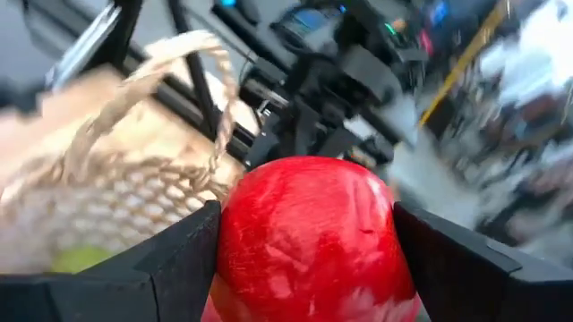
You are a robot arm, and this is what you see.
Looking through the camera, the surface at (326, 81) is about 28 centimeters away.
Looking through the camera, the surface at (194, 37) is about 17 centimeters away.
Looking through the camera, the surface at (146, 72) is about 14 centimeters away.
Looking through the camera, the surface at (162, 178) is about 29 centimeters away.
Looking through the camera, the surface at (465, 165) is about 437 centimeters away.
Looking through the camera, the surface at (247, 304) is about 9 centimeters away.
